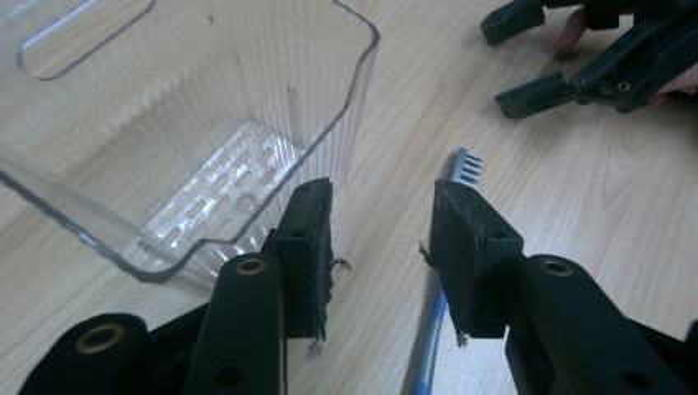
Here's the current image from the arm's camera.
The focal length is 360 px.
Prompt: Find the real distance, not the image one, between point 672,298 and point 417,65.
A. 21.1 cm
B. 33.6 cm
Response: A.

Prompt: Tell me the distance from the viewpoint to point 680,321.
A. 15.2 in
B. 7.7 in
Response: B.

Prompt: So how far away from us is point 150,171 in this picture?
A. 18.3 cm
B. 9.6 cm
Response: A.

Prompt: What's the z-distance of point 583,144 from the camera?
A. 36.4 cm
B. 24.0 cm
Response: B.

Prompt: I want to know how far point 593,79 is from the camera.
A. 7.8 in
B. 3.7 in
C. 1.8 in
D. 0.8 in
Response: A.

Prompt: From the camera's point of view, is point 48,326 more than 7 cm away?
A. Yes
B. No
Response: A.

